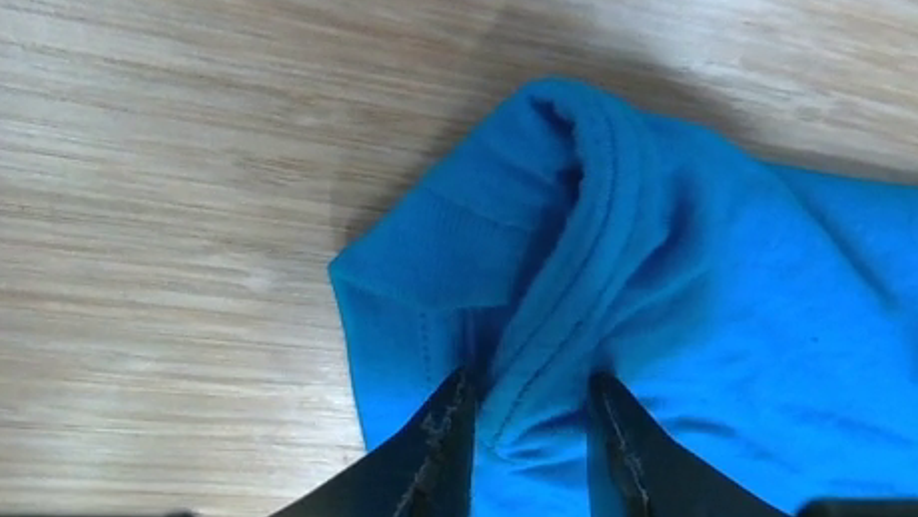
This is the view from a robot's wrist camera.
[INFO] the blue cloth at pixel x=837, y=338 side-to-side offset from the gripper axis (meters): right 0.06
